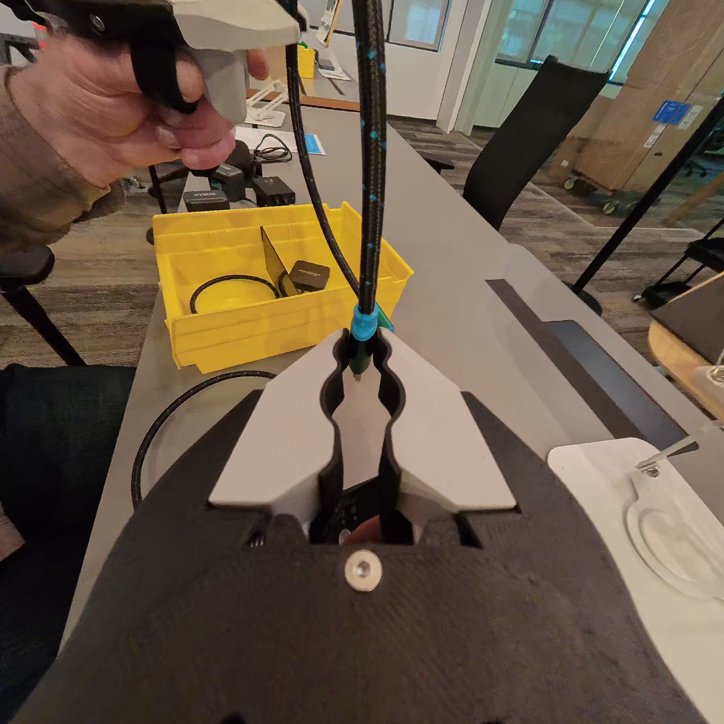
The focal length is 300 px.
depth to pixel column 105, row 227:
1.743 m
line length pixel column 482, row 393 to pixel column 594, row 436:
0.149 m
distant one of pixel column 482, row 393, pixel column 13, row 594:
pixel column 482, row 393
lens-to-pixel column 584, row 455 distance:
0.366 m
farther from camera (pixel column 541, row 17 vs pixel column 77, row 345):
pixel column 541, row 17
